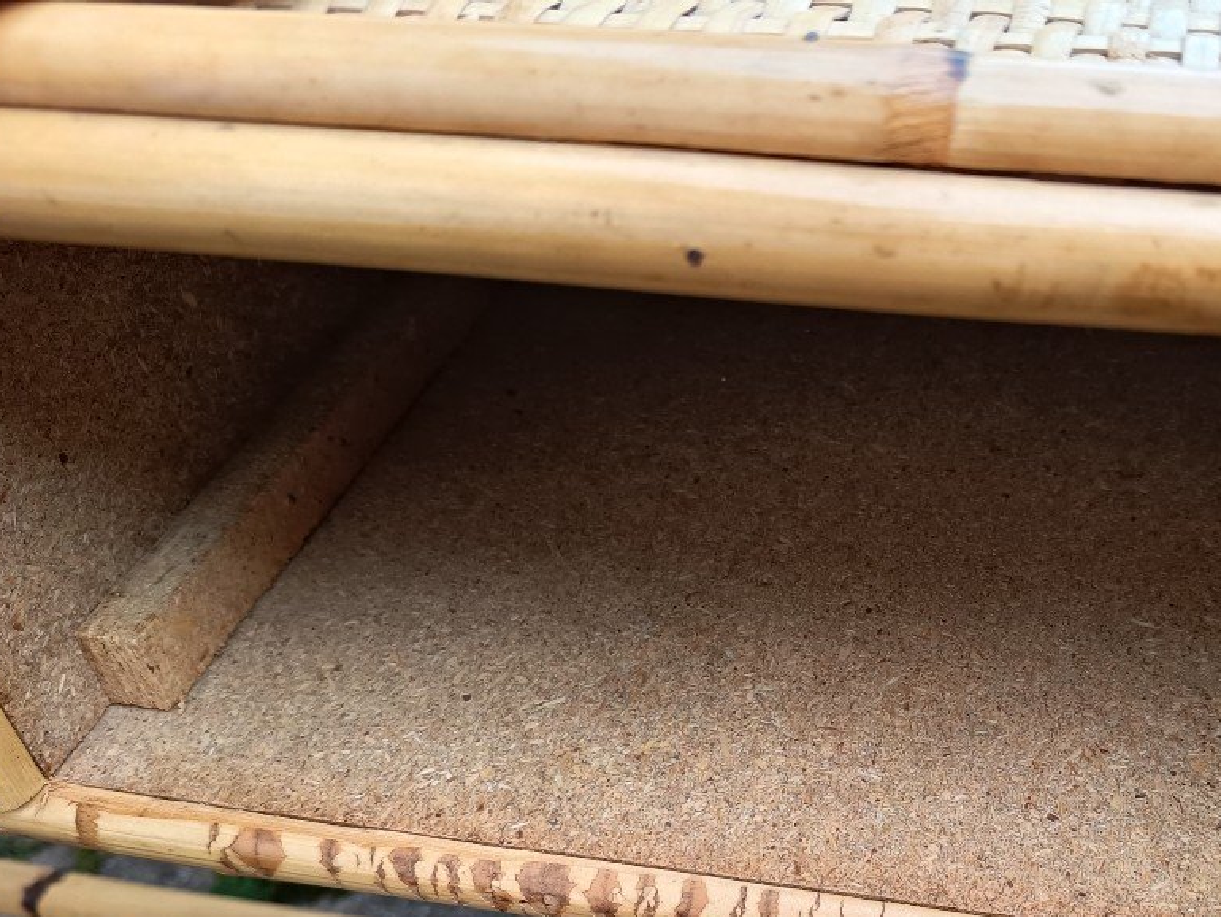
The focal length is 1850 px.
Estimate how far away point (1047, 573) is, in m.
0.62
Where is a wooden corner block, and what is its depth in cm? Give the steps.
Pixel: (273, 495)
Opposite edges: (105, 694), (452, 278)
Size in the image = √((452 - 105)² + (694 - 278)²) = 542 px
Actual size ≈ 18.7 cm
Distance = focal length · actual size / size in the image = 1850 · 18.7 / 542 = 63.8 cm
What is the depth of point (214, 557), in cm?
61.3
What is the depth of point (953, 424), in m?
0.67
